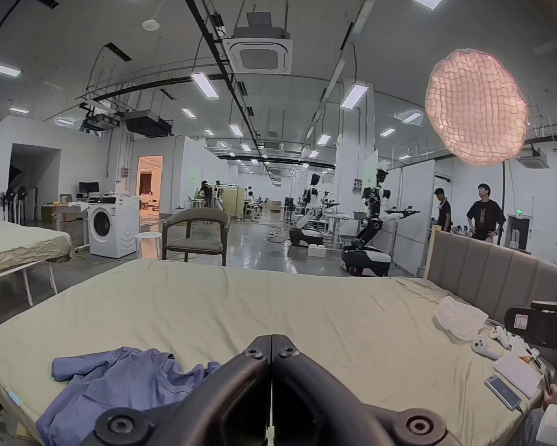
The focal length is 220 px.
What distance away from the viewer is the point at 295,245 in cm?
462.6

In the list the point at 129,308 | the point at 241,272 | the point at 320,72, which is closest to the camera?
the point at 129,308

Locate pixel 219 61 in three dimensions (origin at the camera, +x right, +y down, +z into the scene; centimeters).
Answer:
(-112.9, -329.4, 346.9)

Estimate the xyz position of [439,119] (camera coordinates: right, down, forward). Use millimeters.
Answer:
(1252, -834, 1260)

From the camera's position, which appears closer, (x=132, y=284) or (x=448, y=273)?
(x=132, y=284)

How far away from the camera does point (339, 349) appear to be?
55.1cm

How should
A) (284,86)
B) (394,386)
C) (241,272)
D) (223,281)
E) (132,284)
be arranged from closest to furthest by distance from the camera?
(394,386) < (132,284) < (223,281) < (241,272) < (284,86)

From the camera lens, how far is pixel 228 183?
8179 mm

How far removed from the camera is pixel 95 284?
726mm

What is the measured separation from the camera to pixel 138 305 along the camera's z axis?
0.650 metres

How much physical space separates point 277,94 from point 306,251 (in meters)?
6.243

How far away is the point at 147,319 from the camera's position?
575 mm

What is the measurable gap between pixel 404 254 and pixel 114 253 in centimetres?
444.0

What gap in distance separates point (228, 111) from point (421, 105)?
7.249 metres

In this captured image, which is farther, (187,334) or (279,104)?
(279,104)

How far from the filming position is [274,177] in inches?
325.52

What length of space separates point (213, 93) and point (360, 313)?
17.985 ft

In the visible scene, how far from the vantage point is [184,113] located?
7.510m

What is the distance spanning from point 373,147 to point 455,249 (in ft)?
19.836

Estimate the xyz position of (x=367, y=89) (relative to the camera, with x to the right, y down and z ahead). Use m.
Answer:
(1.823, -2.770, 3.687)

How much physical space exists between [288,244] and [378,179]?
243.9 centimetres

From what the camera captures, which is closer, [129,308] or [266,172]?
[129,308]

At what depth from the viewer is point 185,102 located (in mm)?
7305
